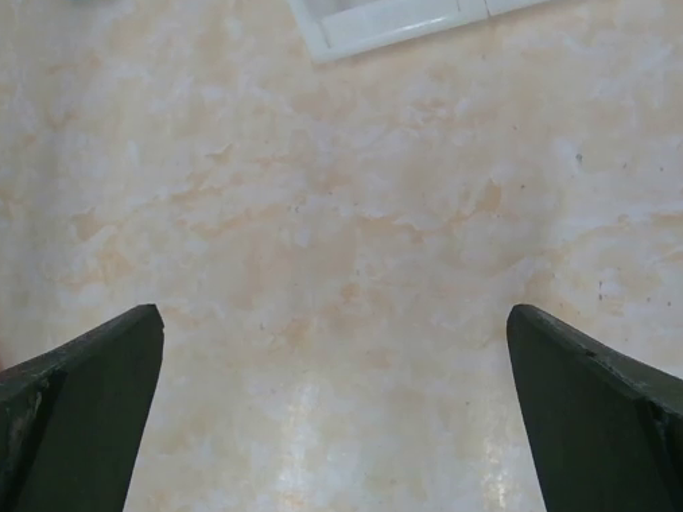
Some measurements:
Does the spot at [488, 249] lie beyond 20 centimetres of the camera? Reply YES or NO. YES
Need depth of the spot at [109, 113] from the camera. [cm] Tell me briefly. The spot at [109, 113] has a depth from the camera of 51.8 centimetres.
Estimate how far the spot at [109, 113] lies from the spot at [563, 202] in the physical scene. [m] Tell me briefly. The distance separating the spot at [563, 202] and the spot at [109, 113] is roughly 0.393 metres.
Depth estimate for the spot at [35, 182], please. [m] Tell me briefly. The estimated depth of the spot at [35, 182] from the camera is 0.548 metres.
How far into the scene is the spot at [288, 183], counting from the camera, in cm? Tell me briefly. The z-distance from the camera to the spot at [288, 183] is 43.0 centimetres.
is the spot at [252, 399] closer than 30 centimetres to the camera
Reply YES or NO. NO
